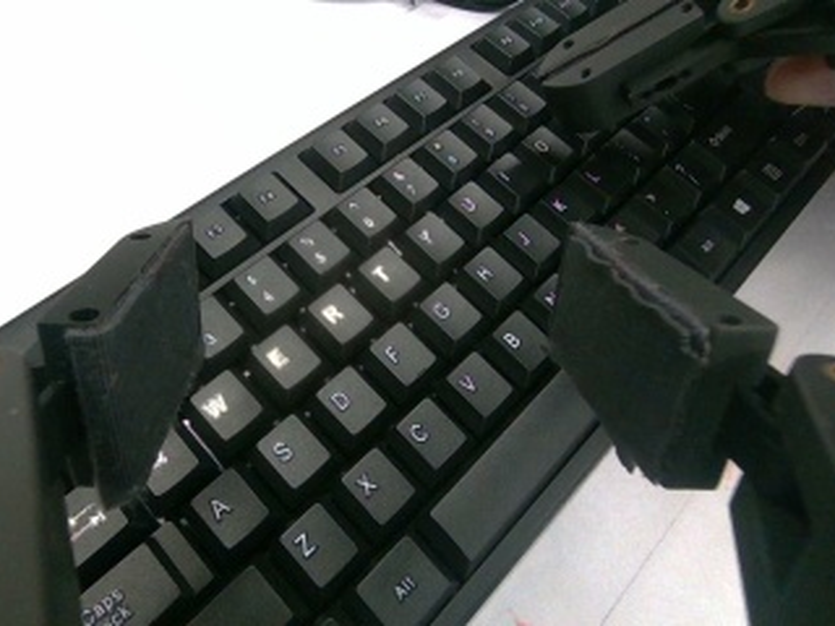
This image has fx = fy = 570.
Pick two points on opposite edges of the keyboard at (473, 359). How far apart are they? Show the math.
Actual span ≈ 12.5 cm
Endpoints: (246, 175), (596, 459)
Apparent span = √((596 - 246)² + (459 - 175)²) = 451 px
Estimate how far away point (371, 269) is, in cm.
15.7
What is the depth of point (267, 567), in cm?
12.4
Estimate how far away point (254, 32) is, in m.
0.229
